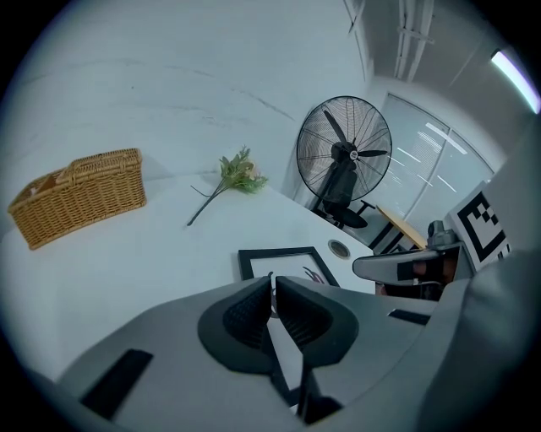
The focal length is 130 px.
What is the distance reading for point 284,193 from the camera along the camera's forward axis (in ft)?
3.23

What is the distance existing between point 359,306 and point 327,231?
0.31 meters

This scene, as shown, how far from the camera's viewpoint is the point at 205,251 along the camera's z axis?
0.18 metres

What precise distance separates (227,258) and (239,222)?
0.09 m

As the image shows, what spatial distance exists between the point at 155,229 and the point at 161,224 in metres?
0.02

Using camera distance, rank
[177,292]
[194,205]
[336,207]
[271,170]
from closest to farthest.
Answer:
[177,292] → [194,205] → [271,170] → [336,207]

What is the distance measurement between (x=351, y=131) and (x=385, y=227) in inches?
46.24

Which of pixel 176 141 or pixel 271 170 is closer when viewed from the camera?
pixel 176 141

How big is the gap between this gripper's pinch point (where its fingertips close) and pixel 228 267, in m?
0.10

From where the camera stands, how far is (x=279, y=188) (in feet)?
2.89

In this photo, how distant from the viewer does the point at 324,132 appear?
69.0cm

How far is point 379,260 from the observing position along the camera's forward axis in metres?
0.11

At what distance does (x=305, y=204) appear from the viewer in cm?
161.9

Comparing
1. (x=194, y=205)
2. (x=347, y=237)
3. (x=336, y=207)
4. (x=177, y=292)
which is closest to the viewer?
(x=177, y=292)

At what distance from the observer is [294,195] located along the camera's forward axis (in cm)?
116.2

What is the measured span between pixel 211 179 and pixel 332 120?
0.78 metres

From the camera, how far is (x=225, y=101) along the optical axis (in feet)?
1.01

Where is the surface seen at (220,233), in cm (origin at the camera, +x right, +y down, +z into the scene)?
(-9.3, 3.4, 22.1)

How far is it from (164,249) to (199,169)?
0.32 meters

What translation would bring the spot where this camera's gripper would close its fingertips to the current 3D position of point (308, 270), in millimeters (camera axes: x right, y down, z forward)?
(55, 40, 90)

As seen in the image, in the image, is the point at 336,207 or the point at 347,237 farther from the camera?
the point at 336,207

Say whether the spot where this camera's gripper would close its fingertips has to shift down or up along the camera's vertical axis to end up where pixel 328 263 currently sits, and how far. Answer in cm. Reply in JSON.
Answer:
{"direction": "down", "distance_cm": 4.6}

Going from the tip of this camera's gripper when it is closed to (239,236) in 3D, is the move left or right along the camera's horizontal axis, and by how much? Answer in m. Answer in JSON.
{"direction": "left", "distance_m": 0.066}

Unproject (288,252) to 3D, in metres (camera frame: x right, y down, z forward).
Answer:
(0.030, 0.066, 0.216)

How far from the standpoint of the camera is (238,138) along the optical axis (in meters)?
0.43

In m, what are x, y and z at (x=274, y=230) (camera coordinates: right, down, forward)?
(0.007, 0.035, 0.274)

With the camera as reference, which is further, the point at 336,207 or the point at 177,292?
the point at 336,207
